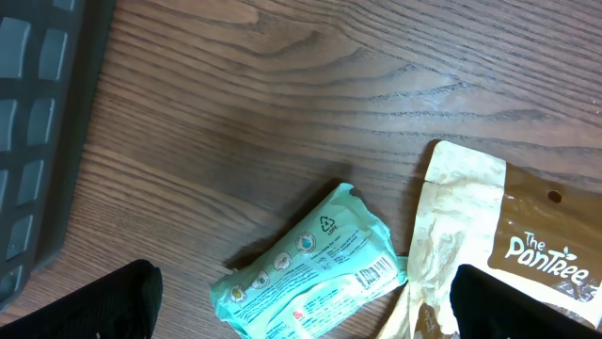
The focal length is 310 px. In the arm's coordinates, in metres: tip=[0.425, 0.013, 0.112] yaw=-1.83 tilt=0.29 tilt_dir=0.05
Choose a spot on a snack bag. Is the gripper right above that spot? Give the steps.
Snack bag: pixel (509, 222)
Where the gripper would land: (315, 189)
Error right in the image ≈ 0.111 m
Error up in the image ≈ -0.008 m
Image right, in the arm's axes = (cos(yaw), sin(yaw)) = (cos(-1.83), sin(-1.83)) = (-0.256, -0.967)
Image up, in the arm's axes = (-sin(yaw), cos(yaw)) = (0.967, -0.256)
Move = error right × image right + error up × image up = 0.111 × (-0.256, -0.967) + (-0.008) × (0.967, -0.256) = (-0.036, -0.105) m
New position = tip + move = (0.425, 0.013) + (-0.036, -0.105) = (0.389, -0.092) m
Length of the move = √((-0.036)² + (-0.105)²) = 0.111 m
Lined up (within 0.02 m)? 0.111 ≥ 0.02, so no
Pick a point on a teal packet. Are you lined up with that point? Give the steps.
Teal packet: pixel (331, 266)
Where the gripper would land: (315, 189)
Error right in the image ≈ 0.012 m
Error up in the image ≈ -0.043 m
Image right, in the arm's axes = (cos(yaw), sin(yaw)) = (cos(-1.83), sin(-1.83)) = (-0.256, -0.967)
Image up, in the arm's axes = (-sin(yaw), cos(yaw)) = (0.967, -0.256)
Move = error right × image right + error up × image up = 0.012 × (-0.256, -0.967) + (-0.043) × (0.967, -0.256) = (-0.045, -0.001) m
New position = tip + move = (0.425, 0.013) + (-0.045, -0.001) = (0.380, 0.012) m
Length of the move = √((-0.045)² + (-0.001)²) = 0.045 m
Lined up (within 0.02 m)? 0.045 ≥ 0.02, so no
